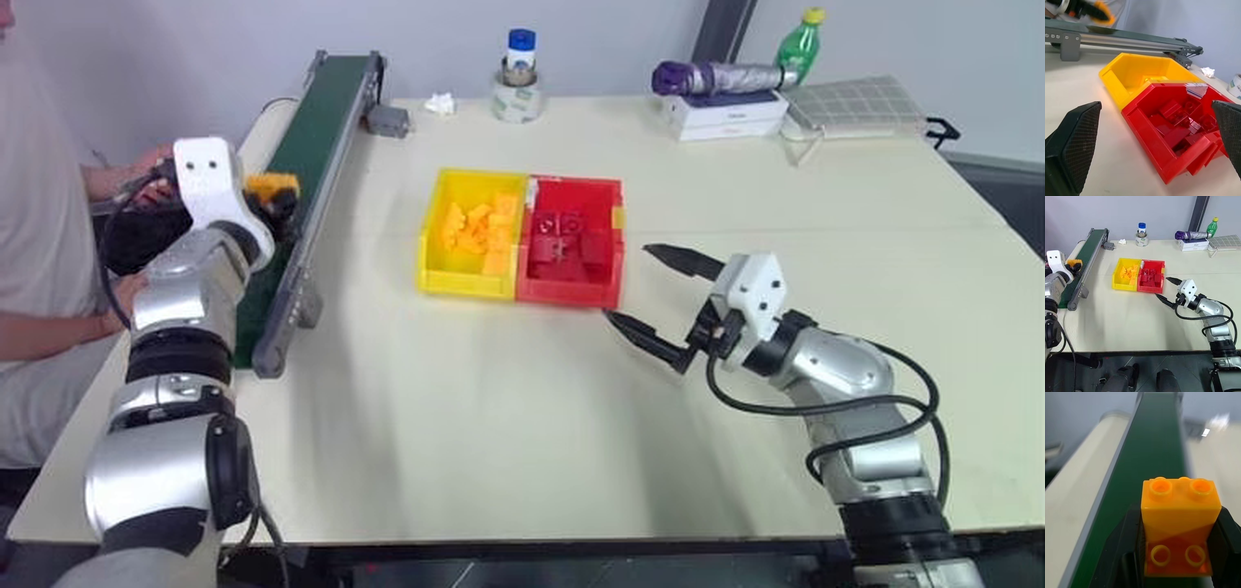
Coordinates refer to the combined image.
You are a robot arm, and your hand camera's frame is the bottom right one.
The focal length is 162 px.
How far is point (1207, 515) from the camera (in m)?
0.069
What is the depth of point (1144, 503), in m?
0.069
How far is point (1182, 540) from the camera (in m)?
0.080
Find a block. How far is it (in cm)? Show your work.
Pixel: (1179, 515)
Endpoints: (1144, 526), (1212, 526)
Size in the image = 1212 - 1144 = 68 px
True size ≈ 3.2 cm
Distance = focal length × true size / size in the image = 162 × 3.2 / 68 = 7.6 cm
